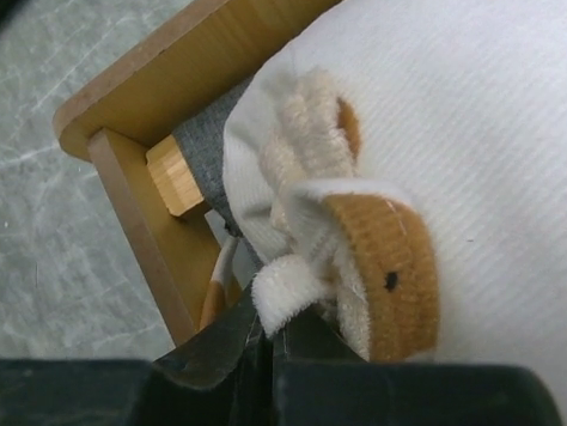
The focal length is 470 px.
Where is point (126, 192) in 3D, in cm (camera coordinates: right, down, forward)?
(-5.5, -0.7, 16.7)

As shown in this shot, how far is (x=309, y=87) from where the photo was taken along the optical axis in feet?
0.345

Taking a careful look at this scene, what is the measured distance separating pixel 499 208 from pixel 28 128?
33.5 centimetres

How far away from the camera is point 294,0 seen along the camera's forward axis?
16.3 cm

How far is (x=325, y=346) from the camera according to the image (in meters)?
0.085

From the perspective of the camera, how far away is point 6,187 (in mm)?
328

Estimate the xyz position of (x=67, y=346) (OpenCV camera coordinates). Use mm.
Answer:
(-132, 81, 287)

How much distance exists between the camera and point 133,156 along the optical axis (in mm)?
181

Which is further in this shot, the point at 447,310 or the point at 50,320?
the point at 50,320

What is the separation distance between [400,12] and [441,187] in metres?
0.039

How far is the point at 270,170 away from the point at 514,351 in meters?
0.065

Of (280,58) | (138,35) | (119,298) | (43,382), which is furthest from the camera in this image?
(138,35)

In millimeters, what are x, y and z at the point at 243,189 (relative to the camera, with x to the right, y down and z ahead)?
(-11, -7, 136)

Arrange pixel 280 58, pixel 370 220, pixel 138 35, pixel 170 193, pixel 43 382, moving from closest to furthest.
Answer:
1. pixel 43 382
2. pixel 370 220
3. pixel 280 58
4. pixel 170 193
5. pixel 138 35

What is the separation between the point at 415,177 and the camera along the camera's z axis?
8.9 cm

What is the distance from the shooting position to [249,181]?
0.439 ft

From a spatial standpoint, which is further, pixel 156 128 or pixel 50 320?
pixel 50 320

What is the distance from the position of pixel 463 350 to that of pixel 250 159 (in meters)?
0.076

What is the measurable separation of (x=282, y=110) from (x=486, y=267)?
5.6 cm

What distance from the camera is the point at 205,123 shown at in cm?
18.0

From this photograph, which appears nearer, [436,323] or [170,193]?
[436,323]

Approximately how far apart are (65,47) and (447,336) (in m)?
0.335

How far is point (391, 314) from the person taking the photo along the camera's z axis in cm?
8.3
